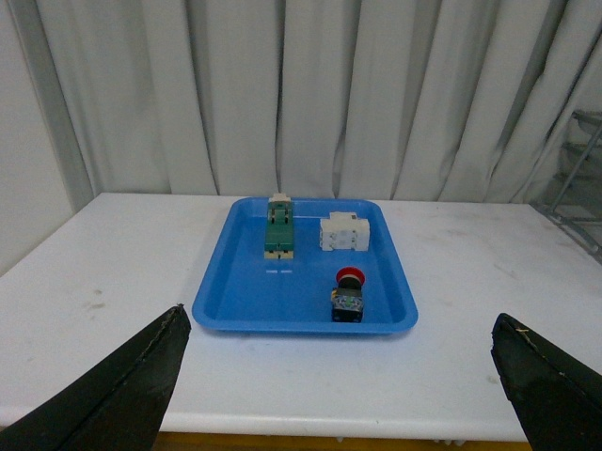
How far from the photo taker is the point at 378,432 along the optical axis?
1.159 feet

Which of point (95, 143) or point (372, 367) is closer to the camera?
point (372, 367)

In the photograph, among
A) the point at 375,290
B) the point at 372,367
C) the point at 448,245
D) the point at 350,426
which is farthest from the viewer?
the point at 448,245

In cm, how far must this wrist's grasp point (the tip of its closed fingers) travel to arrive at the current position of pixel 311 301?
40.0

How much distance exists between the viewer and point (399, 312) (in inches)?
17.86

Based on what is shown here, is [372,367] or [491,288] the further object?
[491,288]

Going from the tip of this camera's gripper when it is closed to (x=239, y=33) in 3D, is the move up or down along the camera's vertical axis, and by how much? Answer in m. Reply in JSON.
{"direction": "up", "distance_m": 0.330}

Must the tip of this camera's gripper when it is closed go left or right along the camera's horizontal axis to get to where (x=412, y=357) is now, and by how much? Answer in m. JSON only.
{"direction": "right", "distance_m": 0.117}

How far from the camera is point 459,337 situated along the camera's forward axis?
44.6cm

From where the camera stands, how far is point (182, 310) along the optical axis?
9.8cm

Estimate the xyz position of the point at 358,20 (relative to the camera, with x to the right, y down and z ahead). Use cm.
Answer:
(8.9, -32.4, 57.2)

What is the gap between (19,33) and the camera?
550mm

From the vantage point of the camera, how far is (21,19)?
0.554 meters

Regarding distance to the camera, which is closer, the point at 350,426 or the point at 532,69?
the point at 350,426

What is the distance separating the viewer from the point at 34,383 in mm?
382

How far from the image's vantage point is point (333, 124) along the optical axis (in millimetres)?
658

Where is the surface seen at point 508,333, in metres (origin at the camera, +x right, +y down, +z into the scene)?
(0.052, 0.025, 0.093)

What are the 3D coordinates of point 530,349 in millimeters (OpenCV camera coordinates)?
(52, 27, 84)

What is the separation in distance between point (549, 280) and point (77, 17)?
0.821m

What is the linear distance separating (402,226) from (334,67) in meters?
0.294

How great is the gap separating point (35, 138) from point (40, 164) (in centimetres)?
4.2

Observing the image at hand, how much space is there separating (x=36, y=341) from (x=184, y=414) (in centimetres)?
21.3

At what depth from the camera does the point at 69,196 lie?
67.4 cm

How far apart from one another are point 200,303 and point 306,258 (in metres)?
0.191

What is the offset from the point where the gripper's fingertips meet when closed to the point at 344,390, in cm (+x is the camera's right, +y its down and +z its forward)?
(3.6, 14.2, 28.1)

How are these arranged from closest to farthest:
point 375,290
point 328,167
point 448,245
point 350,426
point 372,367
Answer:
point 350,426
point 372,367
point 375,290
point 448,245
point 328,167

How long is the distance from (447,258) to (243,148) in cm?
40.2
